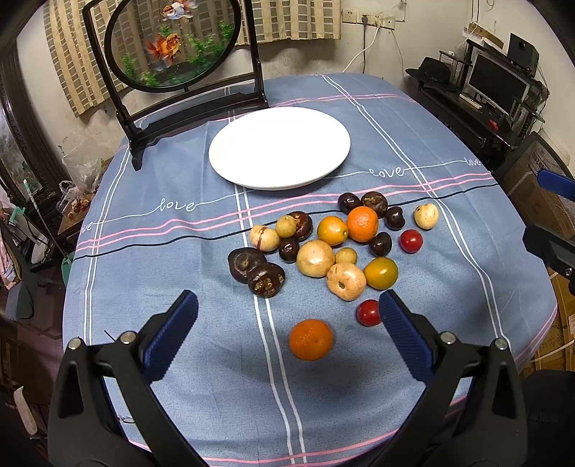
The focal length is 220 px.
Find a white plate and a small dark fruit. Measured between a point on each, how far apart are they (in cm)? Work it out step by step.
White plate: pixel (278, 148), depth ≈ 39.9 cm
Small dark fruit: pixel (266, 278), depth ≈ 24.0 cm
Gap across the image ≈ 20.6 cm
Depth gap = 39.9 - 24.0 = 15.9 cm
Distance = sqrt(gap across the image^2 + depth gap^2) = sqrt(20.6^2 + 15.9^2) = 26.0 cm
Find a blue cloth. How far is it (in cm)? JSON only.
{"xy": [244, 401], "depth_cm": 18.1}
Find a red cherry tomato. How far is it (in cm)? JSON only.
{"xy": [410, 240], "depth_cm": 25.9}
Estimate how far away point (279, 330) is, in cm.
23.0
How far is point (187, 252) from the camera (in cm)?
28.9
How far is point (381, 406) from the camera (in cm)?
16.3
